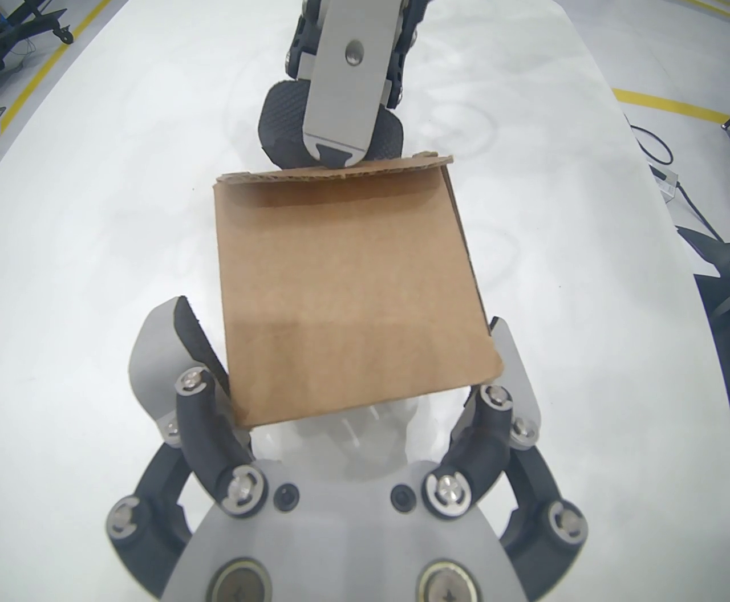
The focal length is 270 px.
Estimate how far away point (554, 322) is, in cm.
17.1
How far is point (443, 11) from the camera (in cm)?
30.2
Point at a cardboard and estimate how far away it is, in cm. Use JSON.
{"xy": [351, 295], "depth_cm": 8.7}
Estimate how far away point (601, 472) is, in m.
0.139
